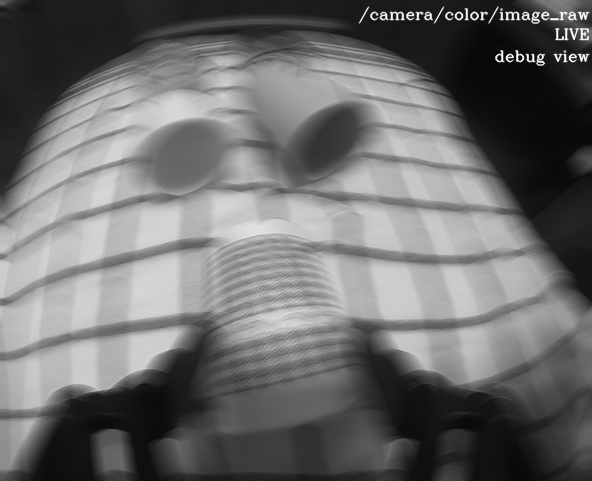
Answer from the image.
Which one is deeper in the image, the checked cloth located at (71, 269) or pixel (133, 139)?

pixel (133, 139)

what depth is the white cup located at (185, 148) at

about 15.7 centimetres

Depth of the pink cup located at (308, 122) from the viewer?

about 15.2 centimetres

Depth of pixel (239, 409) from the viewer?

about 8.1 centimetres

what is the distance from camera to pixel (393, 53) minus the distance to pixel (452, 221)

about 46.7 centimetres

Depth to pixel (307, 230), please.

about 18.5 centimetres

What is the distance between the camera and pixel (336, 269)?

about 17.5 centimetres

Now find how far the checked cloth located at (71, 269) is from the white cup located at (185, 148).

about 13.0 centimetres

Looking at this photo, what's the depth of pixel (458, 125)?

about 71.7 centimetres

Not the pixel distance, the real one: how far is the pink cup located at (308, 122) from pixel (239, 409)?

about 15.5 centimetres

